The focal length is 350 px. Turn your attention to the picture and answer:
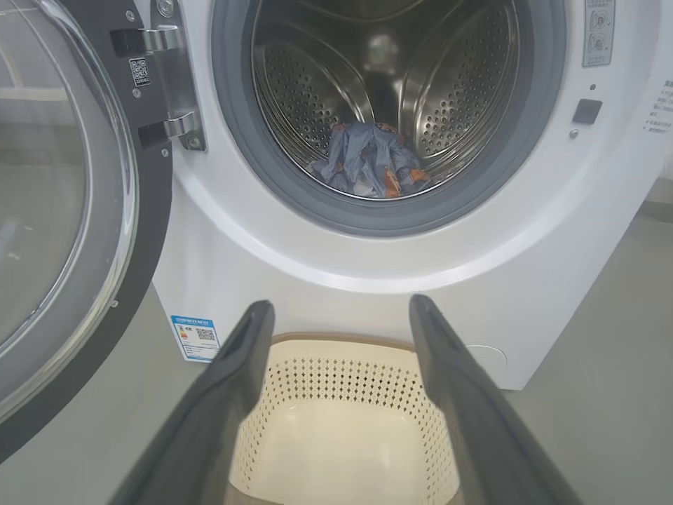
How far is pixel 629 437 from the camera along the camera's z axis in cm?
50.2

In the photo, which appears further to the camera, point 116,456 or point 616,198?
point 116,456

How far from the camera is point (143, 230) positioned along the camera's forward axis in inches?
12.83

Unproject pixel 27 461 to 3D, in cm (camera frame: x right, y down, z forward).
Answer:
(-42.4, 28.7, 46.6)

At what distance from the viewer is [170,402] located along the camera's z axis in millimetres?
545

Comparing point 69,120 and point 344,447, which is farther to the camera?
point 344,447

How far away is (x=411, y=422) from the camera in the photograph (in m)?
0.52

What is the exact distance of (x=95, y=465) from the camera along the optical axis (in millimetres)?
468

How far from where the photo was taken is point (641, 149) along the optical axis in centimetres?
30.0

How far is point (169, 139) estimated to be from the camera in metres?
0.33

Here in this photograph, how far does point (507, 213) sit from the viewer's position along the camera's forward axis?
375 millimetres

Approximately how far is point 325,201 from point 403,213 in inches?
3.67

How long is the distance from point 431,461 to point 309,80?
0.63 m

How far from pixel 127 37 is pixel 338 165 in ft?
1.03

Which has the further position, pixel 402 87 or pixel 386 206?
pixel 402 87

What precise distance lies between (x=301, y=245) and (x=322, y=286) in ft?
0.20

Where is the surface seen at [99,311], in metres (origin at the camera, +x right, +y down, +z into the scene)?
(-0.156, 0.039, 0.228)

